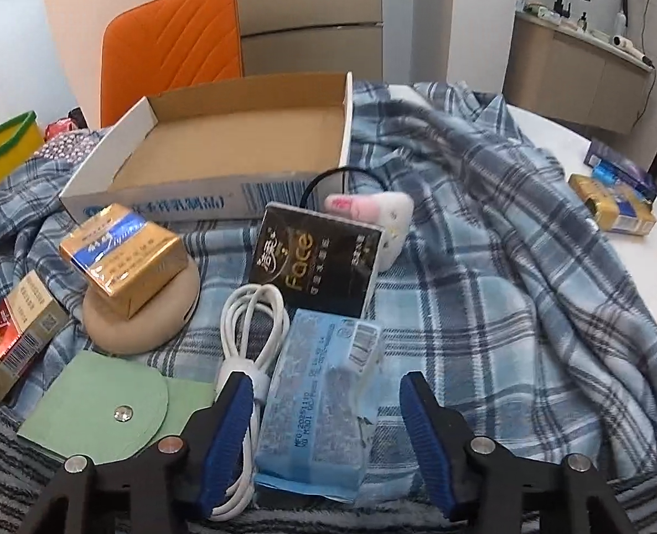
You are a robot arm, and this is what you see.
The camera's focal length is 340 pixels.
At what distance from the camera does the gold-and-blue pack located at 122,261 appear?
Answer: 16.3 centimetres
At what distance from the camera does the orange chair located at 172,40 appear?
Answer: 49.2 centimetres
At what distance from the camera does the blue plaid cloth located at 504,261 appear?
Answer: 19.7 centimetres
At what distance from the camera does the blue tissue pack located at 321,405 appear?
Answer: 11.9 centimetres
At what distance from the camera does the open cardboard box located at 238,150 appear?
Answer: 29.0 centimetres
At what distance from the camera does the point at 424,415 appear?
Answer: 9.1 centimetres
